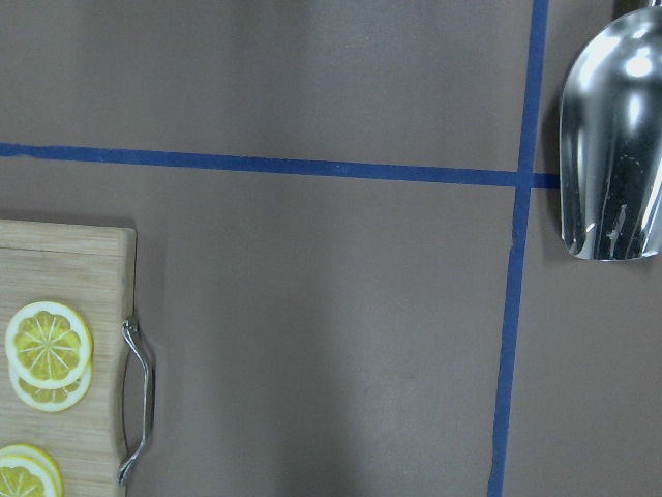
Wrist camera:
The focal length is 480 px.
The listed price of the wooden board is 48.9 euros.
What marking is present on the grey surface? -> Blue intersecting lines
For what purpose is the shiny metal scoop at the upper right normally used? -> Scooping ice or dry goods
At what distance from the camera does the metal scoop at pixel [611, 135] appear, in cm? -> 29.3 centimeters from the camera.
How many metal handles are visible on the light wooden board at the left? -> There is one metal handle visible on the board.
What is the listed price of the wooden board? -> 48.9 euros
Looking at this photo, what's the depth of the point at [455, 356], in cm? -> Looks like 32.8 centimeters.
